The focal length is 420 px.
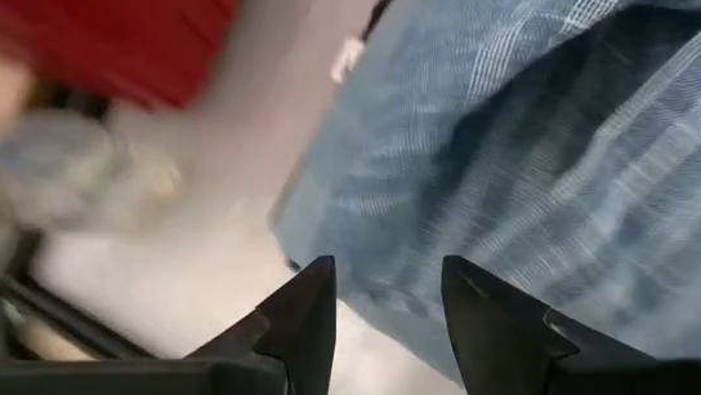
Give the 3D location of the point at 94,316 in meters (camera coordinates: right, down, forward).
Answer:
(-0.227, 0.106, 0.365)

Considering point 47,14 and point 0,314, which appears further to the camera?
point 0,314

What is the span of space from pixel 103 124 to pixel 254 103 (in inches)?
6.17

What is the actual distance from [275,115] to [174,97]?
0.08m

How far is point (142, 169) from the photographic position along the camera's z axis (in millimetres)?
334

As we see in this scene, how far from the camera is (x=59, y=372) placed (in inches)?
1.38

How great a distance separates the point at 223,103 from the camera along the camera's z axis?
37.2cm

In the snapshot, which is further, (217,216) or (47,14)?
(217,216)

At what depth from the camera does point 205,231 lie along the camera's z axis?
353mm

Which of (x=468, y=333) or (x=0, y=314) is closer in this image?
(x=468, y=333)

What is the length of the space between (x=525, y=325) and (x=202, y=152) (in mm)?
345

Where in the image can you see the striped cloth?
(553,136)

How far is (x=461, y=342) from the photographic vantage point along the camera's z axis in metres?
0.09

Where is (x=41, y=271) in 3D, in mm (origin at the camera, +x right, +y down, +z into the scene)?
(-290, 70, 386)

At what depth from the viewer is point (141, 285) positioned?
35.9 centimetres

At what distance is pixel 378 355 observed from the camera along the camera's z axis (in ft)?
0.98

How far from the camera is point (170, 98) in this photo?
343 millimetres

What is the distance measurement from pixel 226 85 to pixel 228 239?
13.8cm
